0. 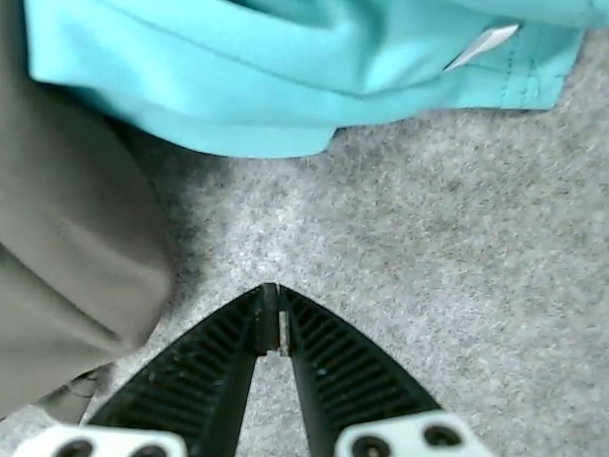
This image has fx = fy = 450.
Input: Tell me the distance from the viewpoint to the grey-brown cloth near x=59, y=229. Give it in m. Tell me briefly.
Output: It's about 0.112 m away.
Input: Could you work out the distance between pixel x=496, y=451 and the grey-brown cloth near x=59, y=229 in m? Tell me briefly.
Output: It's about 0.180 m.
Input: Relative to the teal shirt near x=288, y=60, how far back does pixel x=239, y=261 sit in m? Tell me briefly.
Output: Roughly 0.070 m farther from the camera.
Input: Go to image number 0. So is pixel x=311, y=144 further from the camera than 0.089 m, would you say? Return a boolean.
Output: True
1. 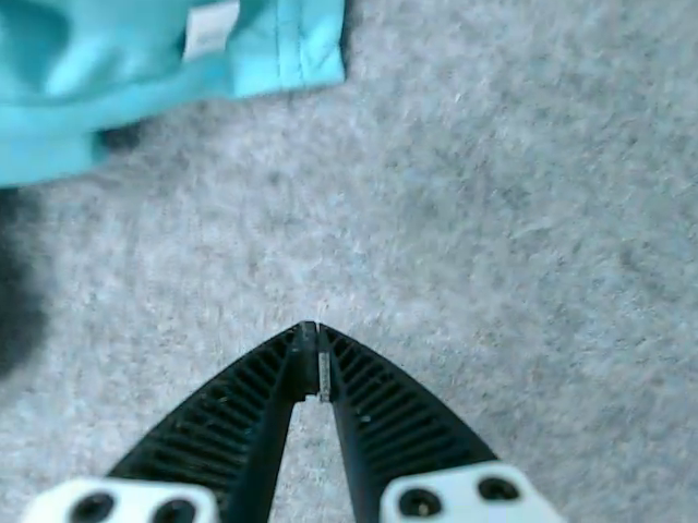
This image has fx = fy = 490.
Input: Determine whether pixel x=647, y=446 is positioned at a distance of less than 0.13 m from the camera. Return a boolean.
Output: False
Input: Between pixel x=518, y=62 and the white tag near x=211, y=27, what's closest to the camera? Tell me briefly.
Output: The white tag near x=211, y=27, it seems.
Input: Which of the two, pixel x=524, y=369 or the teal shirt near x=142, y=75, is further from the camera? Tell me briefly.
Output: Farther: pixel x=524, y=369
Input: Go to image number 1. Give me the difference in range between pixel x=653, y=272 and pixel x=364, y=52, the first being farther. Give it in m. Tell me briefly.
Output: The gap is 0.022 m.
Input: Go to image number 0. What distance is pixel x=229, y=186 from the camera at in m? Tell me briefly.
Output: Estimated at 0.145 m.
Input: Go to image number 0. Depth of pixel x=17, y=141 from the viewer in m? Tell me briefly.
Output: Somewhere near 0.082 m.
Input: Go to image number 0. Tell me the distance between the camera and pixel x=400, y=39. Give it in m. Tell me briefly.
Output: Its depth is about 0.099 m.
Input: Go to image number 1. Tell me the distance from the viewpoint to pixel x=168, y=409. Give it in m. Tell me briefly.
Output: Close to 0.176 m.
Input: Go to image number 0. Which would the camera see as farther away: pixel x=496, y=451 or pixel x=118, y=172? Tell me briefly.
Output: Looks like pixel x=496, y=451.
